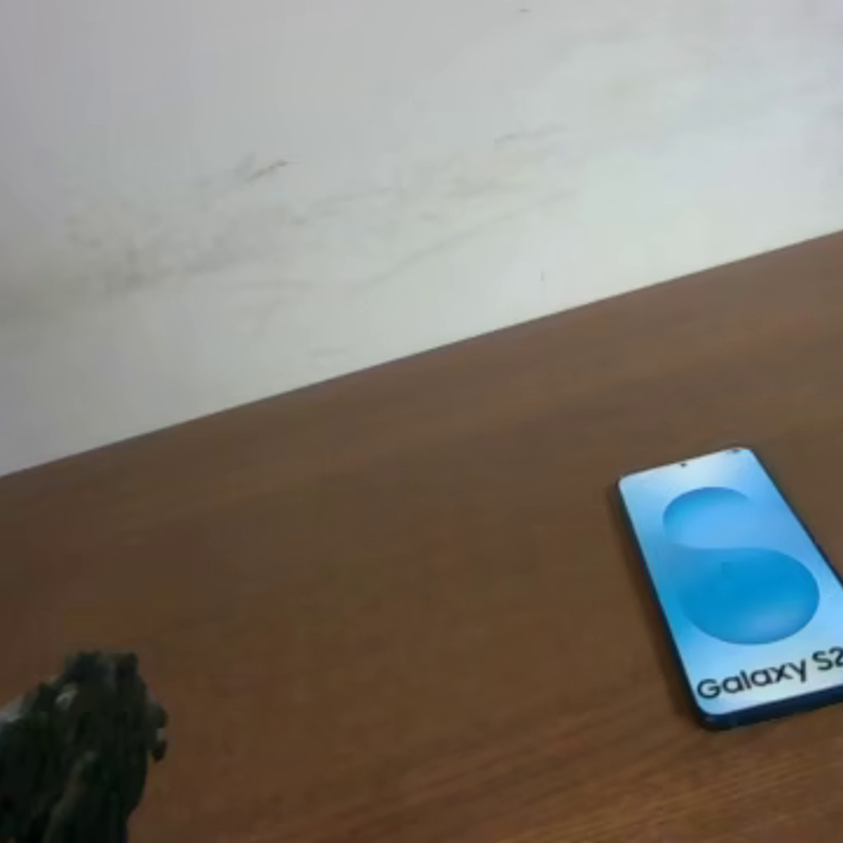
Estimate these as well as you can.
Checking alignment with the phone: does the arm go left or right? right
From this vantage point, how far off is the phone in cm? No need to be exact. 30 centimetres
